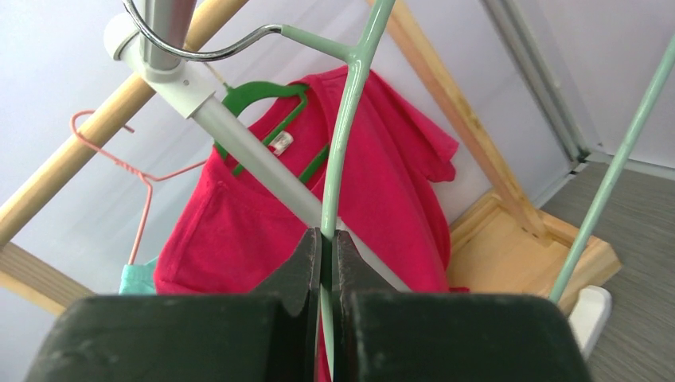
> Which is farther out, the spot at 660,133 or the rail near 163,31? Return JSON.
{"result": "spot at 660,133"}
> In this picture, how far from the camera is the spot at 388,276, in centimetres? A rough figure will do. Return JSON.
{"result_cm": 28}
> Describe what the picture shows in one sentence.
A dark gripper is at a pale green hanger with a metal hook, in front of a wooden clothes rack where a red shirt hangs on a green hanger and a pink hanger hangs to the left.
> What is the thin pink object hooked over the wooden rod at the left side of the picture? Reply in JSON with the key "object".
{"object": "clothes hanger"}
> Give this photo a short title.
Gripper at a clothes rack
